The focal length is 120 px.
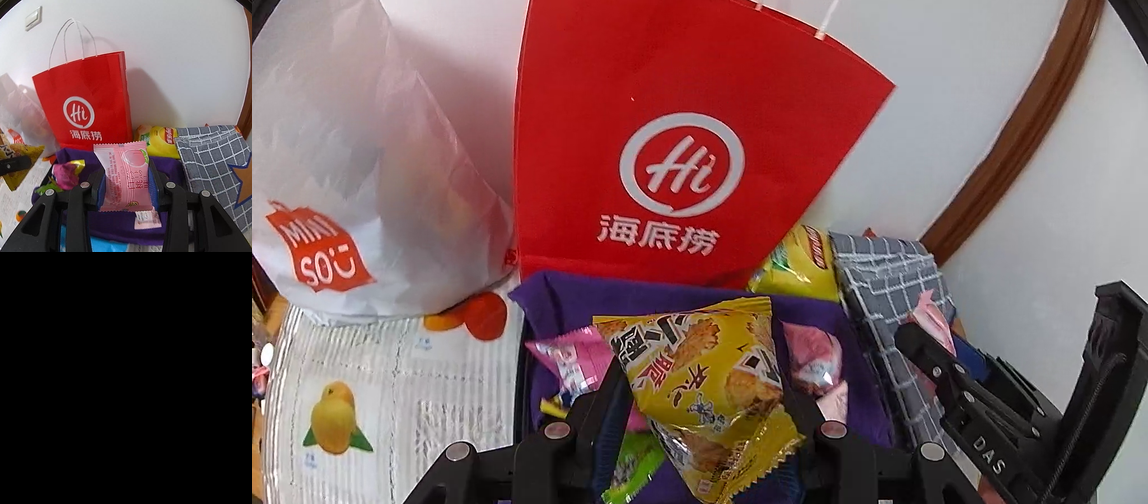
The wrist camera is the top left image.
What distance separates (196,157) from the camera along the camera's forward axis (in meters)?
0.25

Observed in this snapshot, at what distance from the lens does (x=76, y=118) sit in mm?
269

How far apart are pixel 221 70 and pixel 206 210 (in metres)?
0.41

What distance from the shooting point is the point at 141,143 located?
4.82 inches

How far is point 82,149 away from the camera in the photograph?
1.066 ft

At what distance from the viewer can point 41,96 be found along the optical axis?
23.9 cm

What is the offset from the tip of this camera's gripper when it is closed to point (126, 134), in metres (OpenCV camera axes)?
(-0.002, -0.024, 0.149)

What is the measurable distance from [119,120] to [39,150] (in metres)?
0.17

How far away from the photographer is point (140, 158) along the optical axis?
109 mm

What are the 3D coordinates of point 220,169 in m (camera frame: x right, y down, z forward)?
(0.250, 0.112, 0.226)

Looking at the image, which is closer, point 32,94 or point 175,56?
point 175,56

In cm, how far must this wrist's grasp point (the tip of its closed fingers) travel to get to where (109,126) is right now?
15.1

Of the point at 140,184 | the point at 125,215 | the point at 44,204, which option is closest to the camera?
the point at 44,204

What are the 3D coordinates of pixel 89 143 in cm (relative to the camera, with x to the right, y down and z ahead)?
(-10.0, 4.8, 31.1)

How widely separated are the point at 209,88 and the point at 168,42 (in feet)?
0.64

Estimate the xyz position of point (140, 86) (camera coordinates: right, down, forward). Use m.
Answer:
(0.042, -0.116, 0.334)

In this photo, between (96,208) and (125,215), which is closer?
(96,208)

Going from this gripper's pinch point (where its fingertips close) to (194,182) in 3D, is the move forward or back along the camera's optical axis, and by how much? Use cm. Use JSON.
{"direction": "forward", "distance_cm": 6.5}

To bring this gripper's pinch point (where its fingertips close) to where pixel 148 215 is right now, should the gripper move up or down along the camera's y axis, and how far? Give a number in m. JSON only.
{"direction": "down", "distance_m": 0.125}

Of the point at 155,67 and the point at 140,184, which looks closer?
the point at 140,184

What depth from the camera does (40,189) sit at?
191mm

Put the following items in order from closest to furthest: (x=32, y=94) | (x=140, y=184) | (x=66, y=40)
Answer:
1. (x=140, y=184)
2. (x=66, y=40)
3. (x=32, y=94)

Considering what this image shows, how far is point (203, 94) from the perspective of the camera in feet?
1.04

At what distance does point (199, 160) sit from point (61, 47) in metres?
0.51

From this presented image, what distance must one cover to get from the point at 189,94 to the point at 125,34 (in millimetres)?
258

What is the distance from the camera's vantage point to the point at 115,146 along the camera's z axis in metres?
0.12

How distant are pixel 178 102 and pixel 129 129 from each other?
0.588 ft
